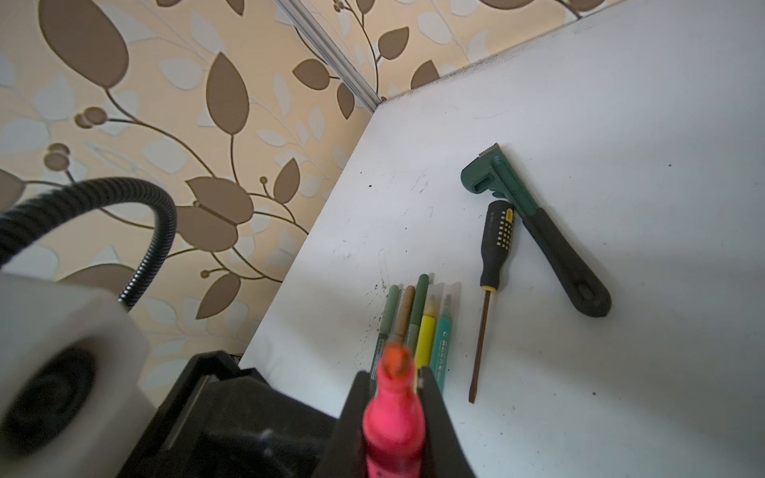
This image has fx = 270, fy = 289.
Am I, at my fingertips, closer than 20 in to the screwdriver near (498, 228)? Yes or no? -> yes
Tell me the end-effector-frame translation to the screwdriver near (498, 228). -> right: 4.4 in, down: 1.4 in and forward: 7.4 in
